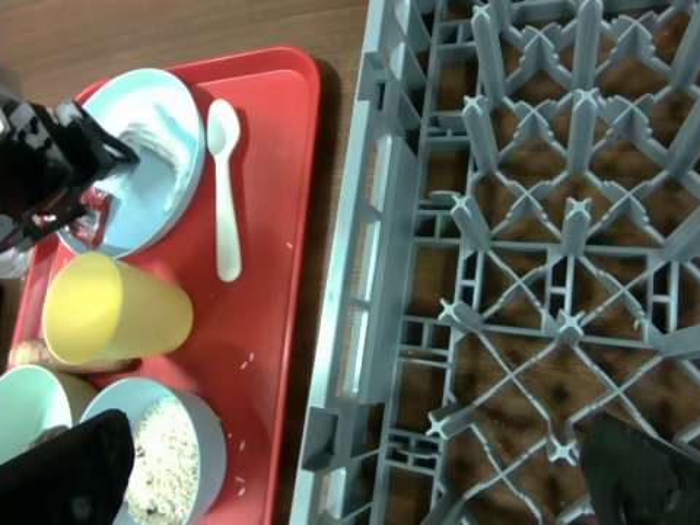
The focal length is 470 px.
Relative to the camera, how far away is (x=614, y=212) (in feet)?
0.865

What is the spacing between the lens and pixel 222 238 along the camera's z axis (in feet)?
1.264

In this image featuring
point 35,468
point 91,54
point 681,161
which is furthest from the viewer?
point 91,54

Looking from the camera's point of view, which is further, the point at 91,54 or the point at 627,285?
the point at 91,54

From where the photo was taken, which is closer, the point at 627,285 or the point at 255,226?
the point at 627,285

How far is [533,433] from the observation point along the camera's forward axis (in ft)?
0.893

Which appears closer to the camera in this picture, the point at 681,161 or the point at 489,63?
the point at 681,161

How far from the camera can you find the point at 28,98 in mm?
550

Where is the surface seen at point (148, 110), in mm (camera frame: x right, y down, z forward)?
(-191, -145, 450)

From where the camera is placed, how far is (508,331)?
278mm

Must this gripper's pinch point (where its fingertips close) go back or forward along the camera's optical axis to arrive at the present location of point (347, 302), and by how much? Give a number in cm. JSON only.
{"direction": "forward", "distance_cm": 14.5}

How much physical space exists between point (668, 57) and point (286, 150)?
269 mm

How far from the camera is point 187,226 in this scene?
409mm

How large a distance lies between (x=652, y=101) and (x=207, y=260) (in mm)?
332

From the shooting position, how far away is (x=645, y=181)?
0.279 meters

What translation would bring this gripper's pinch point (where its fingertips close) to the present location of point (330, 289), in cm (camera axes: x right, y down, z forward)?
(-1.1, -2.1, 14.4)

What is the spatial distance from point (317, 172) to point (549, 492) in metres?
0.265

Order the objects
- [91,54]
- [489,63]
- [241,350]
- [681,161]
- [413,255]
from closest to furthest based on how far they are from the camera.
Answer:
[681,161]
[489,63]
[413,255]
[241,350]
[91,54]

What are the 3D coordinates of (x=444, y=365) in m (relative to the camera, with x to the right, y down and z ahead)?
(0.057, 0.062, 0.287)

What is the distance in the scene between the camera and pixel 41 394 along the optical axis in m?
0.407

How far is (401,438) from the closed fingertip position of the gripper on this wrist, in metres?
0.215

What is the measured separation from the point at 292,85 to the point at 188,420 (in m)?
0.275

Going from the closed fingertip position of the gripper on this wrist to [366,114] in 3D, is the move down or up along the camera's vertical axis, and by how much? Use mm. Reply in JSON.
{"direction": "up", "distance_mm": 113}

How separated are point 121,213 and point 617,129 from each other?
404mm

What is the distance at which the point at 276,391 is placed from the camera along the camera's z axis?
0.343 m

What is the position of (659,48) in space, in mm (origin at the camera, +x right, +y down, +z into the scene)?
(193, -133, 288)
